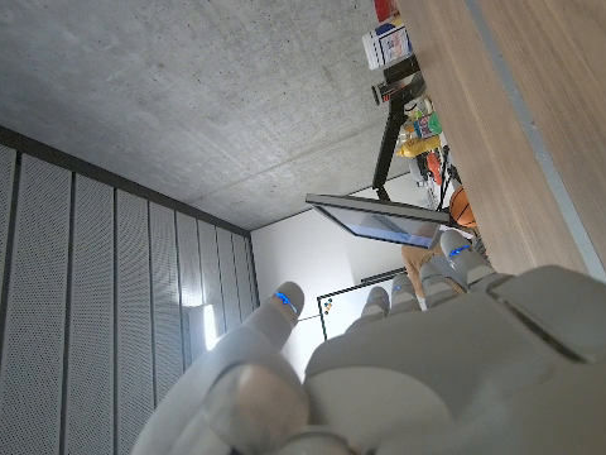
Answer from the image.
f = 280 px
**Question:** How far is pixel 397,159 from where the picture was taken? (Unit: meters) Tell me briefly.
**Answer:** From the lens, pixel 397,159 is about 2.119 m away.

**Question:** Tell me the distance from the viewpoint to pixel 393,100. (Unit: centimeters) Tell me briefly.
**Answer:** The camera sees pixel 393,100 at a depth of 85.5 cm.

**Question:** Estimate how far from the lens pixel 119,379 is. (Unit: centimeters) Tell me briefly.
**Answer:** Pixel 119,379 has a depth from the camera of 140.3 cm.

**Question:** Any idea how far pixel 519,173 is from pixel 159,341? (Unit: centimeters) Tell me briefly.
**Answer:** Pixel 519,173 and pixel 159,341 sit about 183.2 cm from each other.

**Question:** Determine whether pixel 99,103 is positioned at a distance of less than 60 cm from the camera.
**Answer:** No

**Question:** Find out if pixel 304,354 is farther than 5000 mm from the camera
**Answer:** No

